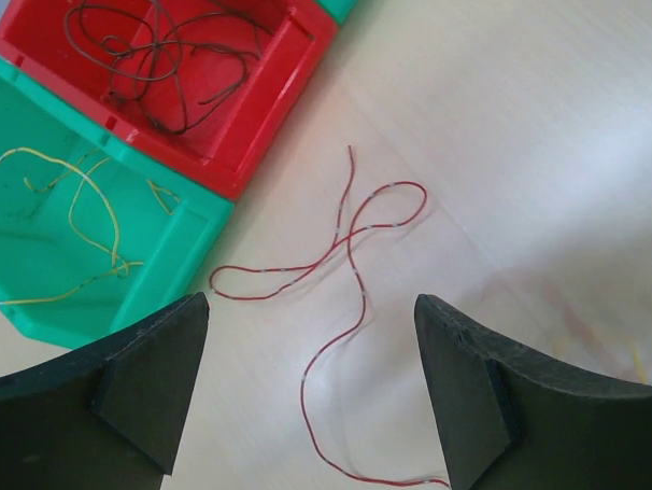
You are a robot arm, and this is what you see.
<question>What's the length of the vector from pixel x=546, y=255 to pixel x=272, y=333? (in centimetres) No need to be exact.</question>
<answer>16</answer>
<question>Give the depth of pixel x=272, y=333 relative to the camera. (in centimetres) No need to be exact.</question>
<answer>26</answer>
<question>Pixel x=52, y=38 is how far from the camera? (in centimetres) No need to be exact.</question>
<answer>28</answer>
